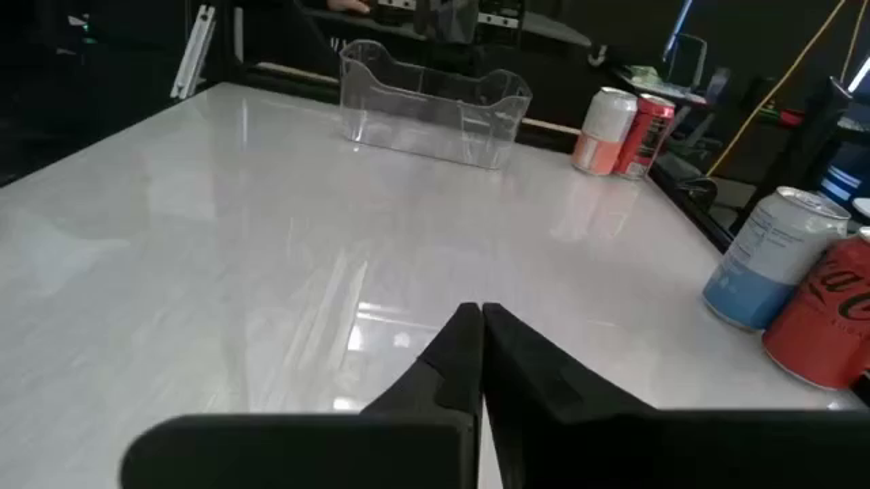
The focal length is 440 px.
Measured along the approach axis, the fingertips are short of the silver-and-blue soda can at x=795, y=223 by 0.24 m.
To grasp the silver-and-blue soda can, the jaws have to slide right.
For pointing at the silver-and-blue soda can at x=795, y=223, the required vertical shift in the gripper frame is down.
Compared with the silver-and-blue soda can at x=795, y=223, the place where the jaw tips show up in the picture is lower.
